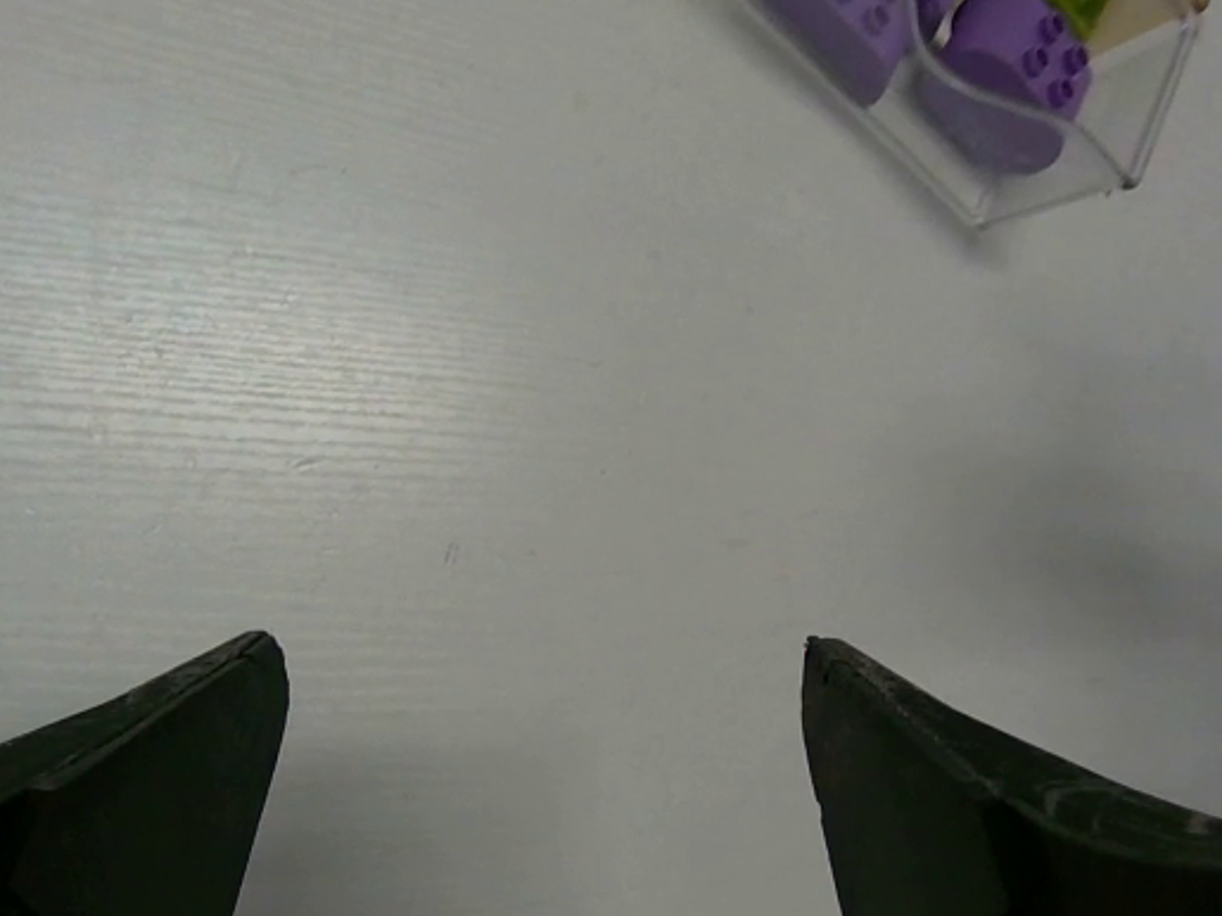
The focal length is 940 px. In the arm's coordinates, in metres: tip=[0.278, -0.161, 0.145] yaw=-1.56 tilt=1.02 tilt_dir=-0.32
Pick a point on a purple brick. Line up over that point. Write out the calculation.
Purple brick: at (1014, 46)
Where the gripper would land: (341, 631)
Error right in the picture ≈ 0.221 m
Error up in the picture ≈ 0.206 m
Picture right, in the arm's axes = (cos(yaw), sin(yaw)) = (cos(-1.56), sin(-1.56)) = (0.011, -1.000)
Picture up, in the arm's axes = (-sin(yaw), cos(yaw)) = (1.000, 0.011)
Move = error right * picture right + error up * picture up = 0.221 * (0.011, -1.000) + 0.206 * (1.000, 0.011) = (0.208, -0.219) m
Target = tip + move = (0.278, -0.161) + (0.208, -0.219) = (0.486, -0.380) m
Length of the move = sqrt(0.208^2 + (-0.219)^2) = 0.302 m
Lined up before moving (within 0.02 m)? 0.302 >= 0.02, so no
